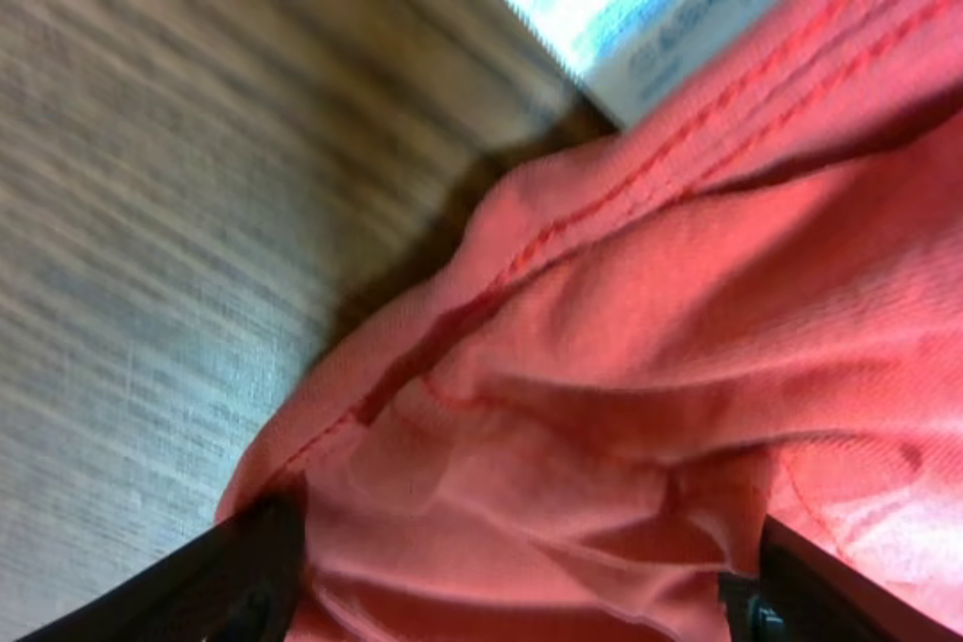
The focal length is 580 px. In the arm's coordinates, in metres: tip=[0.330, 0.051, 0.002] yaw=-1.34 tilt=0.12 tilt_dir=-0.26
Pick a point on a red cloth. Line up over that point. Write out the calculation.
Red cloth: at (744, 323)
Where the gripper would land: (507, 522)
Offset right in the picture ≈ 0.035 m
Offset up in the picture ≈ 0.036 m
Picture right, in the arm's axes = (cos(yaw), sin(yaw)) = (cos(-1.34), sin(-1.34)) = (0.229, -0.973)
Picture up, in the arm's axes = (-sin(yaw), cos(yaw)) = (0.973, 0.229)
Move = offset right * picture right + offset up * picture up = 0.035 * (0.229, -0.973) + 0.036 * (0.973, 0.229) = (0.043, -0.026) m
Goal = tip + move = (0.330, 0.051) + (0.043, -0.026) = (0.373, 0.025) m
Length of the move = sqrt(0.043^2 + (-0.026)^2) = 0.050 m
Lined up to begin with (within 0.02 m)? 0.050 >= 0.02, so no
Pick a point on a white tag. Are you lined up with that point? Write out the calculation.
White tag: at (632, 45)
Where the gripper would land: (507, 522)
Offset right in the picture ≈ 0.017 m
Offset up in the picture ≈ 0.074 m
Picture right, in the arm's axes = (cos(yaw), sin(yaw)) = (cos(-1.34), sin(-1.34)) = (0.229, -0.973)
Picture up, in the arm's axes = (-sin(yaw), cos(yaw)) = (0.973, 0.229)
Move = offset right * picture right + offset up * picture up = 0.017 * (0.229, -0.973) + 0.074 * (0.973, 0.229) = (0.076, 0.000) m
Goal = tip + move = (0.330, 0.051) + (0.076, 0.000) = (0.406, 0.051) m
Length of the move = sqrt(0.076^2 + 0.000^2) = 0.076 m
Lined up (within 0.02 m)? 0.076 >= 0.02, so no
